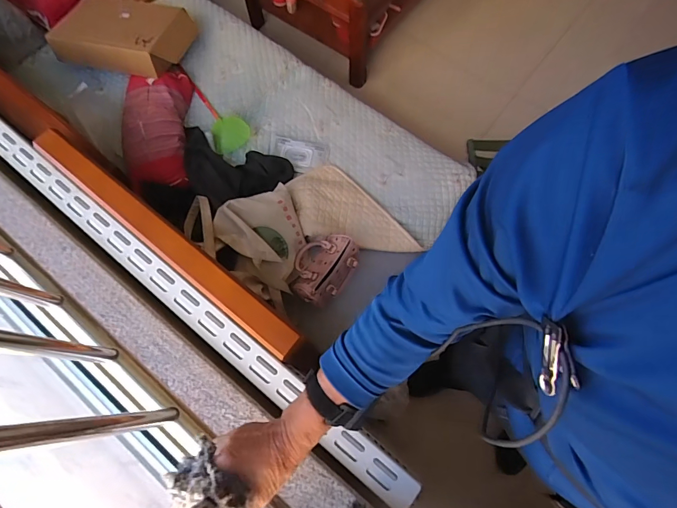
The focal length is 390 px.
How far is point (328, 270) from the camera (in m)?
0.978
